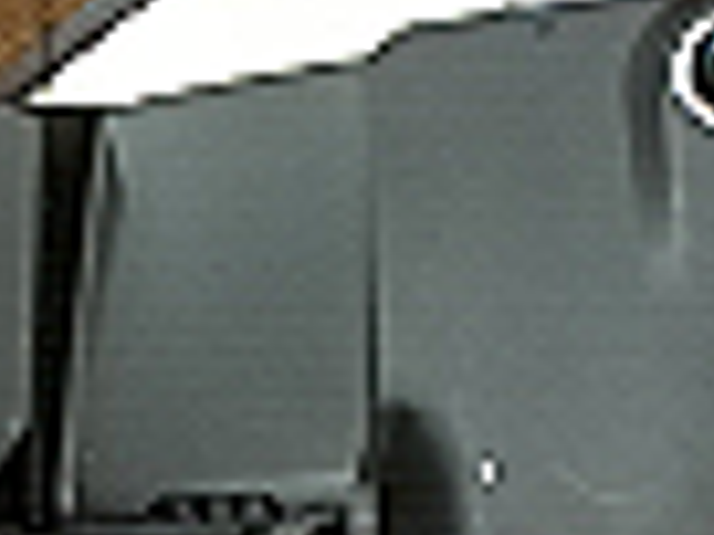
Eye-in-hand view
Q1. what depth is pixel [152, 435] at
Give it in mm. Number only.
A1. 501

Q2. From the camera, how far is pixel [635, 519] in mm? Number only.
A2. 386

Q3. Which is nearest the camera out of pixel [572, 236] and pixel [68, 508]?
A3. pixel [572, 236]

Q4. Estimate the distance between the camera and pixel [645, 194]. Give it in mm. Number only.
A4. 418

